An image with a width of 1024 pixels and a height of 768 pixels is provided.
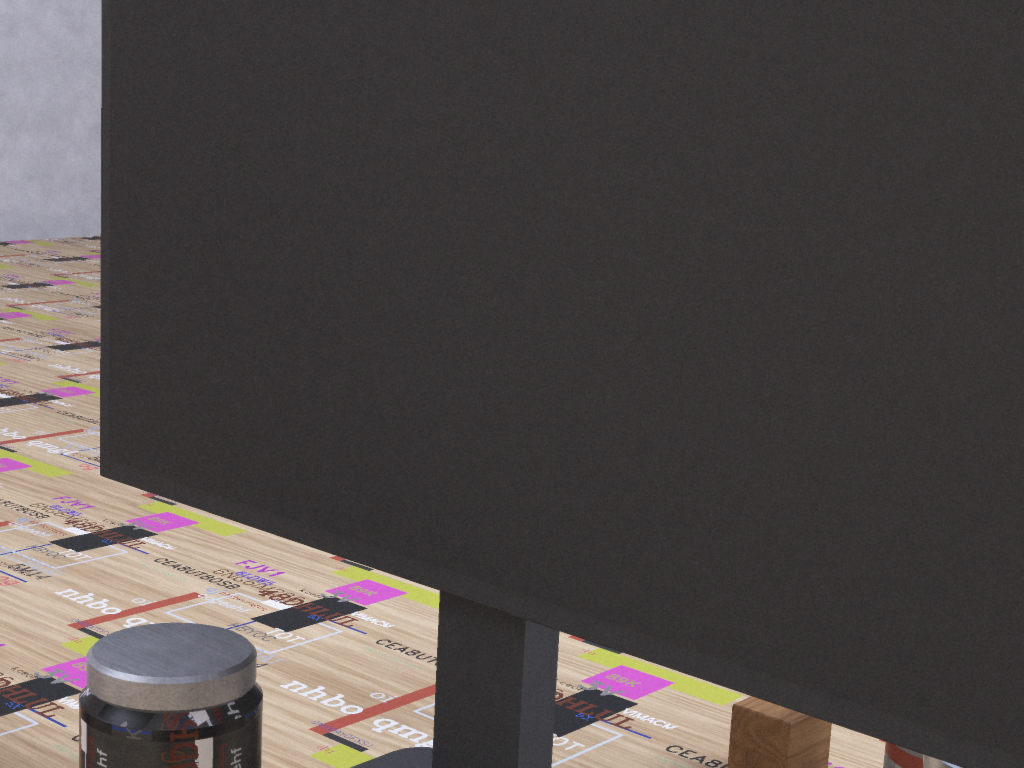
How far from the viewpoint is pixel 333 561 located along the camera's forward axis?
129.7 centimetres

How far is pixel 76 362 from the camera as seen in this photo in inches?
79.80

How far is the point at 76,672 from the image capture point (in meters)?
1.04

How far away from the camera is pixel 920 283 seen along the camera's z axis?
2.014 ft

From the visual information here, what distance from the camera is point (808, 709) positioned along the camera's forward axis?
26.27 inches

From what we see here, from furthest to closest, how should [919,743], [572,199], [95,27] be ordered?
[95,27] → [572,199] → [919,743]

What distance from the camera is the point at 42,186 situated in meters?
3.19

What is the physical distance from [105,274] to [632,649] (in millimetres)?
400

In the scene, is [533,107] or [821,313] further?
[533,107]

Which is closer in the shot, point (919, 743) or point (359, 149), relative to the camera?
point (919, 743)

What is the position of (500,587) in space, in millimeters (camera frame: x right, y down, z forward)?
(-5, 93, 772)

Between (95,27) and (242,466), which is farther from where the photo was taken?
(95,27)

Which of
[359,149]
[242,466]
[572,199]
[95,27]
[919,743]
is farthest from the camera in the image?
[95,27]

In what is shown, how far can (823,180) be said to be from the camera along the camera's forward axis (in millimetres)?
636

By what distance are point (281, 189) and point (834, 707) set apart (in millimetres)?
375

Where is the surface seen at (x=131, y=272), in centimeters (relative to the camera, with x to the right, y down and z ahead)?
(-21.0, -6.1, 93.2)

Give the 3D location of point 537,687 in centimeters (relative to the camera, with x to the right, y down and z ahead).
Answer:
(1.2, 14.2, 79.1)

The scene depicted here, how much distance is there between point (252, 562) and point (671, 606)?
2.087 ft

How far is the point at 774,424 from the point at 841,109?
0.12 meters

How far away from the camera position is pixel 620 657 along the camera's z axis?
112.0cm

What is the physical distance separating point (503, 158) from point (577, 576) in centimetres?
18.6

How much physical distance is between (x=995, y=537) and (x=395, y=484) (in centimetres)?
30.7

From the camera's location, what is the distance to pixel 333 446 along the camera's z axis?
2.744ft
